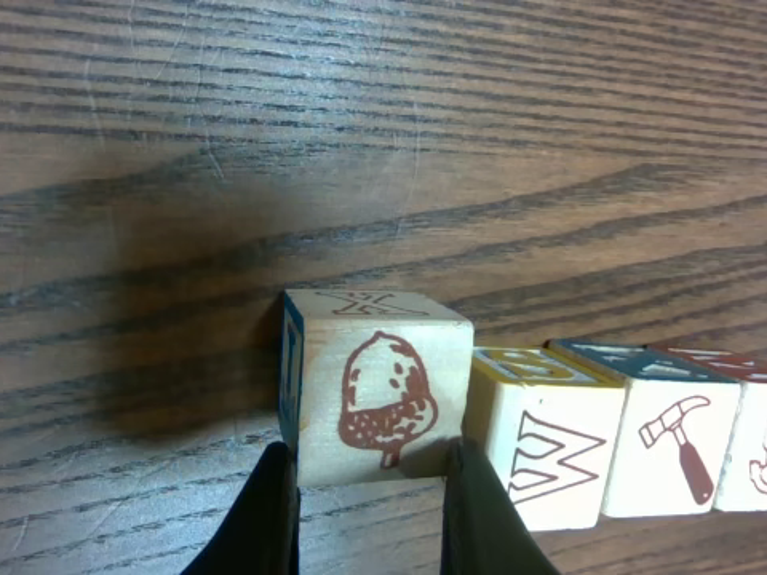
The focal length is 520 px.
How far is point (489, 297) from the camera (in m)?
0.123
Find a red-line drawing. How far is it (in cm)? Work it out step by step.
Location: (387, 409)
Edge pixels: (343, 441), (421, 360)
Span in the image = √((421 − 343)² + (441 − 360)²) = 112 px
True span ≈ 1.9 cm
Depth = focal length × true span / span in the image = 520 × 1.9 / 112 = 8.8 cm
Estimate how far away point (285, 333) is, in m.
0.106
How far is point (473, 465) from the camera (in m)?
0.082
